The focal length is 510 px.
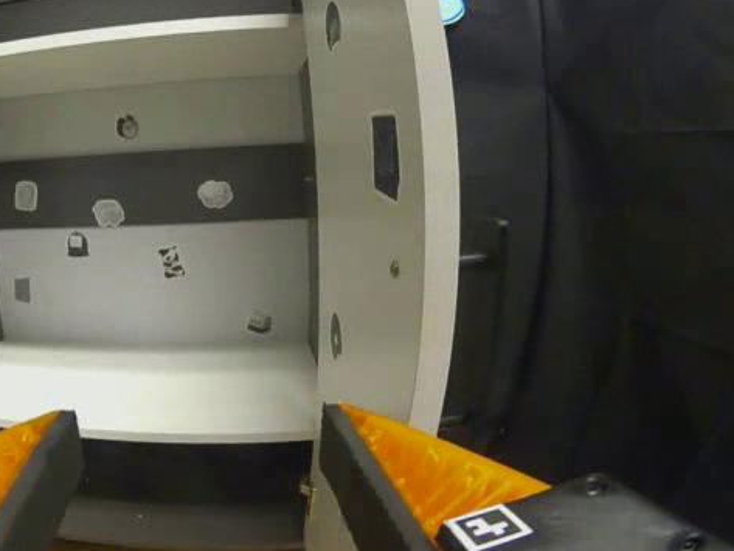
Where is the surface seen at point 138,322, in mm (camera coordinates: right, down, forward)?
(-324, 85, 665)

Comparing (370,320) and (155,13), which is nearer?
(370,320)

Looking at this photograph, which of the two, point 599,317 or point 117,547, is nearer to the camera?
point 117,547

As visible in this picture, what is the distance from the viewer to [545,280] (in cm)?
102.8

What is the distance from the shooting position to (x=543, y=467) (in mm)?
1016

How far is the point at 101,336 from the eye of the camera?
654mm

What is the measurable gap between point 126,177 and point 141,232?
0.090 metres

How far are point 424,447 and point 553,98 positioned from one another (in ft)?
3.251

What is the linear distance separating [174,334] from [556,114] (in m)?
0.858

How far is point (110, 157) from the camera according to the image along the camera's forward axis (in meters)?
0.591

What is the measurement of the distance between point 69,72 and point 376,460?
54.2 centimetres

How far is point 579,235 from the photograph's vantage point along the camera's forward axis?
0.935 meters

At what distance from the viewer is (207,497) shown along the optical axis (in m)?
0.664

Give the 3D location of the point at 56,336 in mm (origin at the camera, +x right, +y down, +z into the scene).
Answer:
(-450, 121, 634)

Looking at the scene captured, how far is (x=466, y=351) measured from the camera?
101.3 centimetres

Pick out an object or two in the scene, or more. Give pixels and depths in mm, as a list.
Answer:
- white back panel [143,266]: 646 mm

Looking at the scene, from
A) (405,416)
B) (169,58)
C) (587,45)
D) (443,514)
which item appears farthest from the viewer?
(587,45)

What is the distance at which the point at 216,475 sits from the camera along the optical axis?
0.709m
